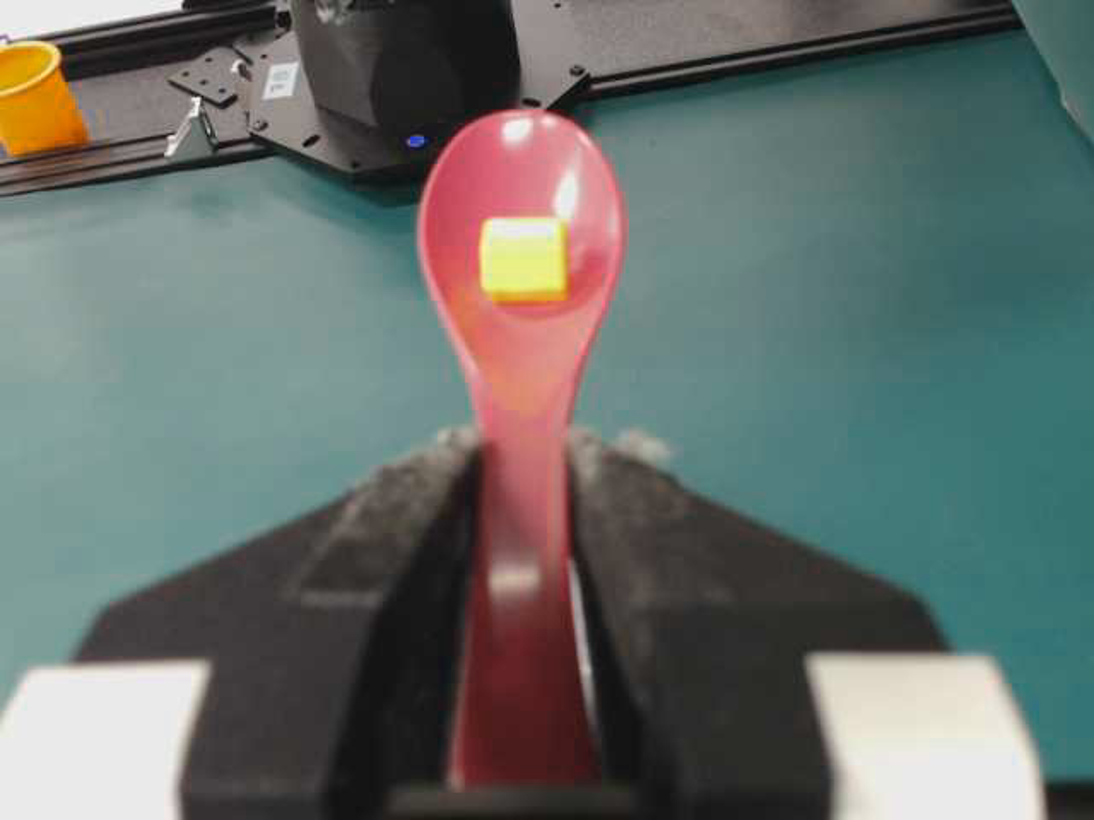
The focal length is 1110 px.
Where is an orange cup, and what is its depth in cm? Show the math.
Location: (40, 115)
Edge pixels: (27, 42), (46, 150)
Apparent span = √((46 - 27)² + (150 - 42)²) = 110 px
True span ≈ 6.4 cm
Distance from the camera = focal length × true span / apparent span = 1110 × 6.4 / 110 = 64.6 cm
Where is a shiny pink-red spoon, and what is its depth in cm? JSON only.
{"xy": [510, 691], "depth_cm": 15.3}
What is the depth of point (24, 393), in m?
0.545
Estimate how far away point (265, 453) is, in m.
0.504
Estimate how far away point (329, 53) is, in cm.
59.9
